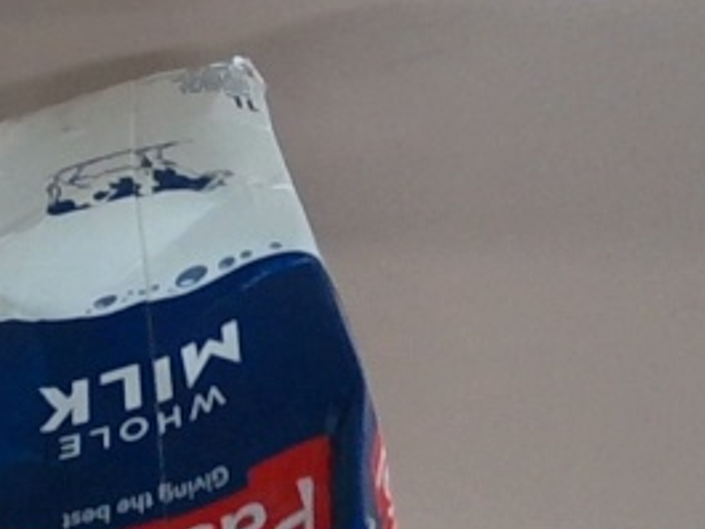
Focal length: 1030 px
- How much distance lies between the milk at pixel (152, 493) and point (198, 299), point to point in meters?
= 0.041
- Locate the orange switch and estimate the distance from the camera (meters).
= not visible
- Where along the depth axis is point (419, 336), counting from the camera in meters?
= 0.395
